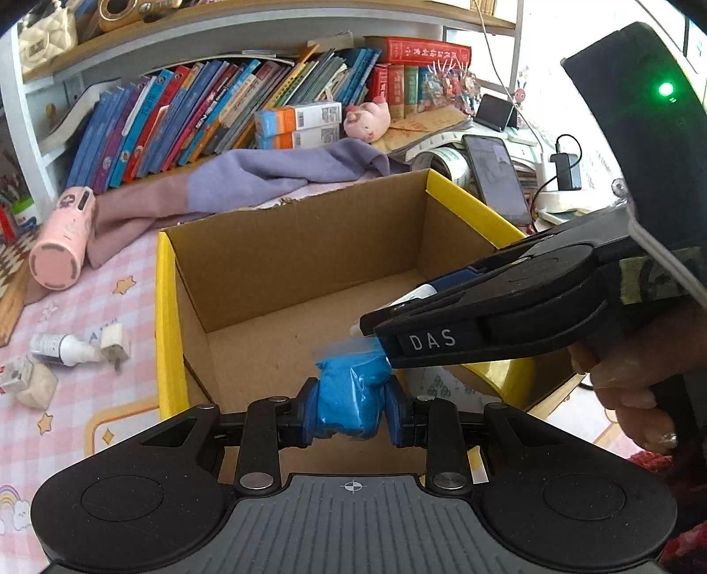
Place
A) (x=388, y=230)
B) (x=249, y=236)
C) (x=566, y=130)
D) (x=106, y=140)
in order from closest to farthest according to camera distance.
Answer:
(x=249, y=236) < (x=388, y=230) < (x=106, y=140) < (x=566, y=130)

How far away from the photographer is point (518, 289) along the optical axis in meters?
0.083

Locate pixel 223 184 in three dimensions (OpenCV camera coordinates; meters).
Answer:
(-0.194, -0.178, 0.436)

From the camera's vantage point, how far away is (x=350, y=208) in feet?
0.902

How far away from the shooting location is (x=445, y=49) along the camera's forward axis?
0.547 meters

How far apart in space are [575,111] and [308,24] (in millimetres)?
1142

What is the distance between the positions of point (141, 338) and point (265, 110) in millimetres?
419

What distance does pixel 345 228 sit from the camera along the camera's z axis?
11.28 inches

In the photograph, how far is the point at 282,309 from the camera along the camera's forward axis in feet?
1.046

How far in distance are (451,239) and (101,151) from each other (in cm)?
61.0

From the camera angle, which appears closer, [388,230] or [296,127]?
[388,230]

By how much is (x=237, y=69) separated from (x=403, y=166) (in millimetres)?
344

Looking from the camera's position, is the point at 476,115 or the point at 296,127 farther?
the point at 476,115

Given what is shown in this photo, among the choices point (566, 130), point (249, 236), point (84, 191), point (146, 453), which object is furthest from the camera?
point (566, 130)

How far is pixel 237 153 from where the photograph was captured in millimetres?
459

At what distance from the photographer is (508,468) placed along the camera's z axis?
2.38 inches

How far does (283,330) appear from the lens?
0.992 ft

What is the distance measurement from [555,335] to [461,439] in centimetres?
3.8

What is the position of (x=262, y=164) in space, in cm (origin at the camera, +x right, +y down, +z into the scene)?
(-14.8, -22.3, 47.8)

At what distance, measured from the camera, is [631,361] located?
85 millimetres

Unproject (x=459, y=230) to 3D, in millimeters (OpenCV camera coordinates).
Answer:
(90, -65, 273)

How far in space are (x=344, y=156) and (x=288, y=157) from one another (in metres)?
0.101
